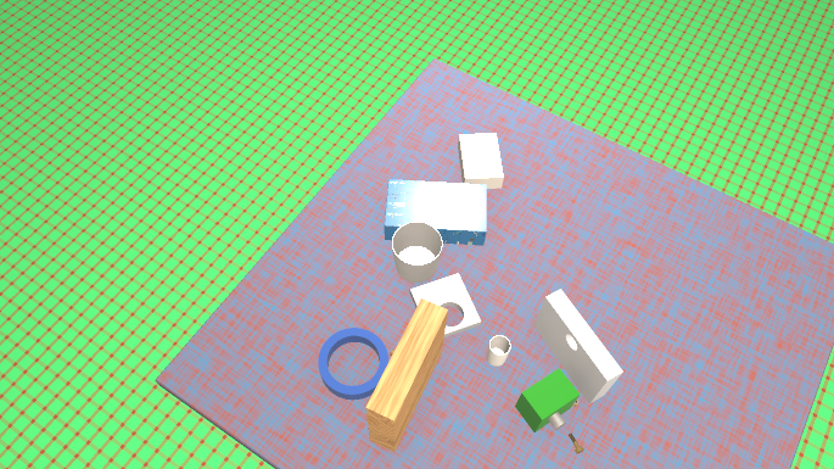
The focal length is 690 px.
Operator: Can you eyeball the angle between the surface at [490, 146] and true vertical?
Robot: 90°.
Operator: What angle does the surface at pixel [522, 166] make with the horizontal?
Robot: 0°.
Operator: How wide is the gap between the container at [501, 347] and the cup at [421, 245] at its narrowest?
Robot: 14 centimeters.
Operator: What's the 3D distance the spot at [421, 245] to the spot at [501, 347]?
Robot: 21 centimeters.
